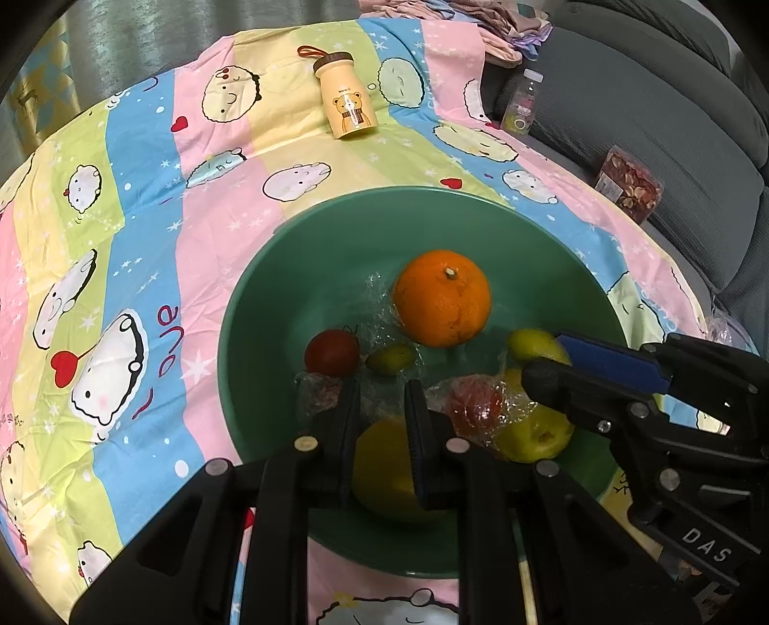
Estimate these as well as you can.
Input: Which way should I slide the crop box to centre the green bowl at <269, 268>, right or left?
Output: left
Input: Suppose the picture is rotated 270 degrees counterclockwise. Is the green bowl at <269, 268> then in the top or bottom half?
Output: top
Input: From the camera's view, the space between the small red fruit at <332, 352> and the yellow-green fruit at <538, 435> lies on which side of the yellow-green fruit at <538, 435>, left or right?
Output: left
Input: If this photo were flipped vertically, which side would the yellow-green fruit at <538, 435> be on, right or left?
Output: right
